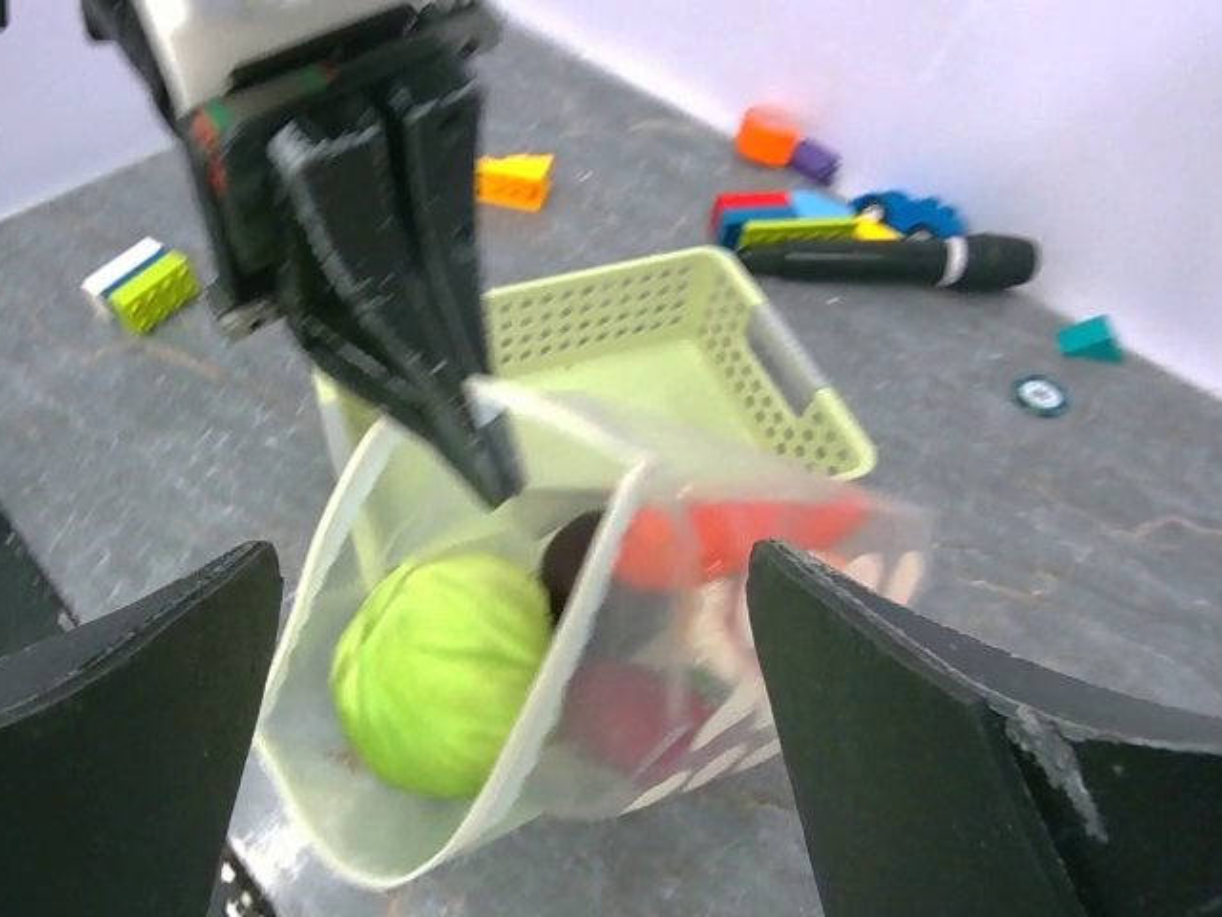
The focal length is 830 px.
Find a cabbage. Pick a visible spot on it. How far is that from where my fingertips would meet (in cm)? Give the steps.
Where the fingertips would meet: pixel (512, 554), depth ≈ 15.0 cm
Cabbage: pixel (436, 667), depth ≈ 29.7 cm
Ahead = object depth - fingertip depth = 29.7 - 15.0 = 14.7 cm
Right of the fingertips ≈ -2.9 cm
Down from the fingertips ≈ 5.7 cm
Distance = √(ahead² + right² + down²) = √(14.7² + (-2.9)² + 5.7²) = 16.0 cm
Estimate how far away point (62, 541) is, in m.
0.525
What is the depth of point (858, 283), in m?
0.678
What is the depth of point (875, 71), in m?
0.700
